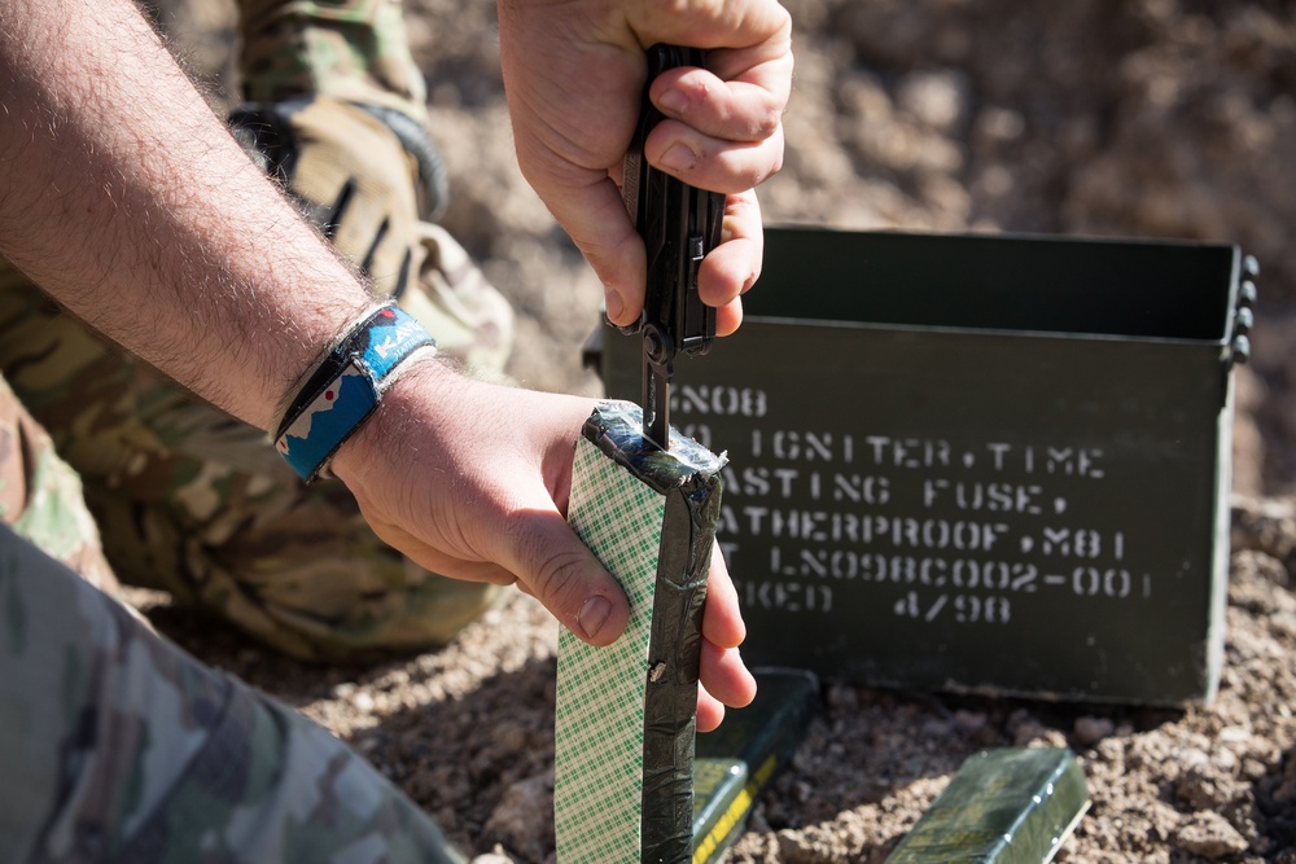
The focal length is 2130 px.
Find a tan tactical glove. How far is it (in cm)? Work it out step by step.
Location: (353, 176)
Edges: (246, 104), (423, 251)
Apparent size = √((423 - 246)² + (251 - 104)²) = 230 px
Actual size ≈ 11.5 cm
Depth = focal length × actual size / apparent size = 2130 × 11.5 / 230 = 106.5 cm
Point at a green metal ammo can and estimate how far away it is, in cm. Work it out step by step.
Location: (976, 456)
Edges: (608, 394), (1225, 492)
Apparent size = √((1225 - 608)² + (492 - 394)²) = 625 px
Actual size ≈ 27.5 cm
Depth = focal length × actual size / apparent size = 2130 × 27.5 / 625 = 93.7 cm
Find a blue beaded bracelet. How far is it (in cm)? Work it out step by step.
Location: (346, 389)
Edges: (288, 463), (406, 312)
Apparent size = √((406 - 288)² + (463 - 312)²) = 192 px
Actual size ≈ 6.8 cm
Depth = focal length × actual size / apparent size = 2130 × 6.8 / 192 = 75.4 cm
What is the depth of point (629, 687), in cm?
72.0
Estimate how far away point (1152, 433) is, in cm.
90.4
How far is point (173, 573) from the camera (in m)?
1.078
